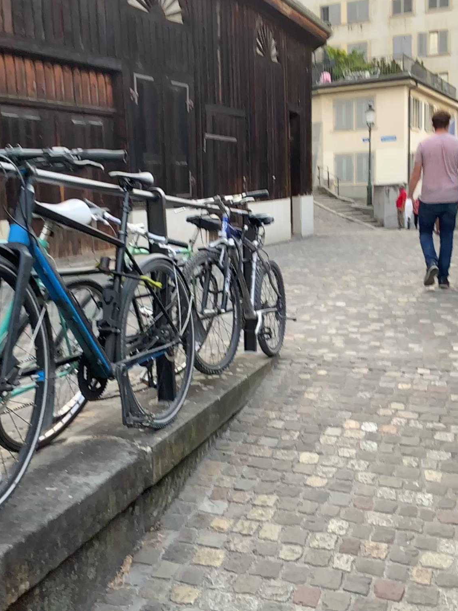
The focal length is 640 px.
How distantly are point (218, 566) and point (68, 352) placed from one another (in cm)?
92

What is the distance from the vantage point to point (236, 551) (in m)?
2.35

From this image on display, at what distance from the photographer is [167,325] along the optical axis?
278 cm

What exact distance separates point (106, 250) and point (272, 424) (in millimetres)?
1466

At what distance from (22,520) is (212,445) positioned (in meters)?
1.48

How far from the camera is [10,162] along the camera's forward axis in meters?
1.78

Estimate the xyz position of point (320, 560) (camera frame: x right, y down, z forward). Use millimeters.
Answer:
(323, 895, 2273)

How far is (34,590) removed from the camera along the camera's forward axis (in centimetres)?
181

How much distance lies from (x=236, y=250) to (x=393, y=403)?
4.34 feet

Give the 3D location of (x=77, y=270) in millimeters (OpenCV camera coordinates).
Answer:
(-552, -126, 2349)

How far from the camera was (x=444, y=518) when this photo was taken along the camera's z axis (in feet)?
8.14

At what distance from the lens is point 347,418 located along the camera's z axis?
11.2 ft

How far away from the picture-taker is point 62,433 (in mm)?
2435

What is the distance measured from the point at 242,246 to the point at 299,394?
3.24 ft

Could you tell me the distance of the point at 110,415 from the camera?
274 cm

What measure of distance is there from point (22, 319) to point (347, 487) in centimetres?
160

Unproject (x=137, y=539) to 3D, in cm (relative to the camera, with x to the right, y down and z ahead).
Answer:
(-35, 88, 246)

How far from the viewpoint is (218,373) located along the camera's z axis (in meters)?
3.46
